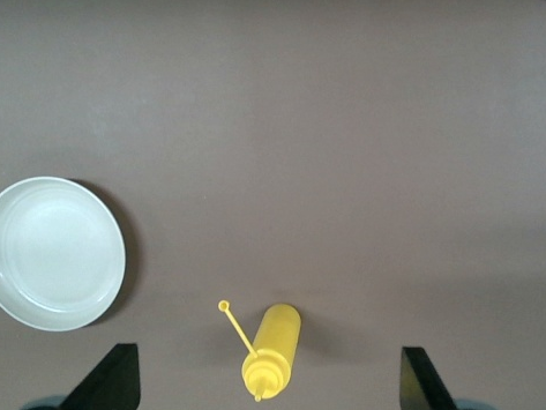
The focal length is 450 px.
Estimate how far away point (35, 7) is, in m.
0.556
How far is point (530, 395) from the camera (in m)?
0.549
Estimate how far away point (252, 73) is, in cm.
54.0
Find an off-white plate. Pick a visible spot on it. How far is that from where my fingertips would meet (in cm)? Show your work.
Where the fingertips would meet: at (273, 356), depth ~ 16.4 cm
Off-white plate: at (50, 240), depth ~ 57.7 cm
Ahead = object depth - fingertip depth = 57.7 - 16.4 = 41.3 cm
Right of the fingertips ~ -31.8 cm
Down from the fingertips ~ 0.1 cm
Distance = sqrt(ahead**2 + right**2 + down**2) = sqrt(41.3**2 + (-31.8)**2 + 0.1**2) = 52.1 cm
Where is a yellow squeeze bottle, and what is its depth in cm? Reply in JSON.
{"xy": [268, 364], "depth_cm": 41.7}
